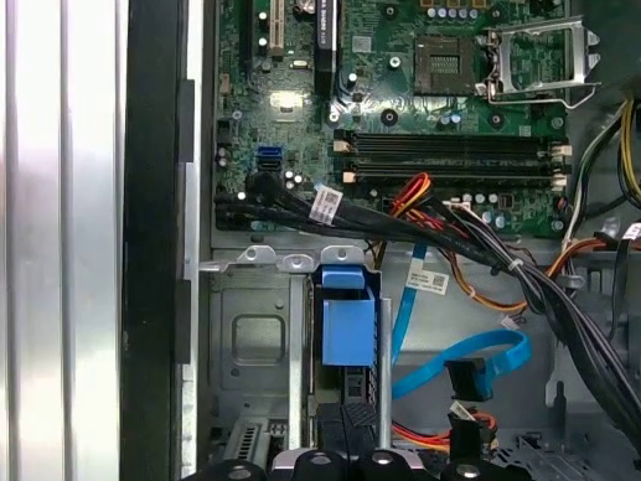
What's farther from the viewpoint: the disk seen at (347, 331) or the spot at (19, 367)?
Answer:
The spot at (19, 367).
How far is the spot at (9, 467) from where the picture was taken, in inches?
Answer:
13.7 in.
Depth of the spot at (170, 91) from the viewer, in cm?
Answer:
18.0 cm.
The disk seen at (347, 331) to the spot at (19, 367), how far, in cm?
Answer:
28.0 cm.
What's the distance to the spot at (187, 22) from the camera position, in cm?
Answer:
18.7 cm.
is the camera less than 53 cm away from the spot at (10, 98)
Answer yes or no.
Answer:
Yes.
